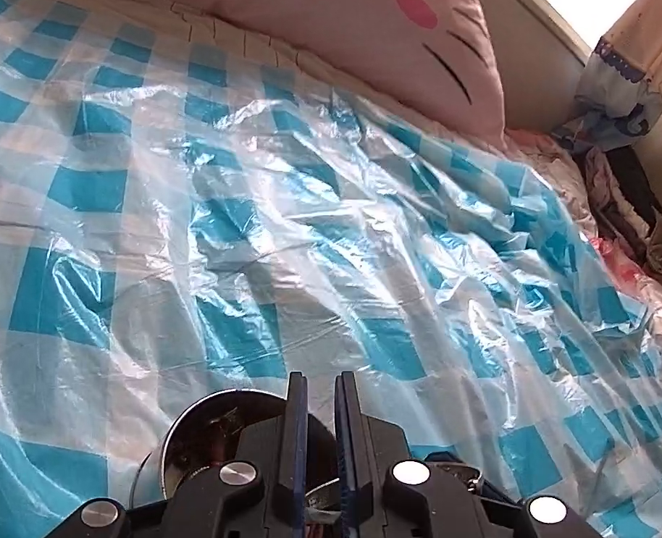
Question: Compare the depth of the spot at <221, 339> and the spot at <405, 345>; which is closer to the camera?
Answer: The nearer one is the spot at <221, 339>.

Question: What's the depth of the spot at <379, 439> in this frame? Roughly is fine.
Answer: Approximately 4 inches.

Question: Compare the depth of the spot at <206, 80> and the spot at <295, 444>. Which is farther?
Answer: It's the spot at <206, 80>.

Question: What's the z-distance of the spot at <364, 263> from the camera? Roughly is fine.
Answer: Depth: 15 inches.

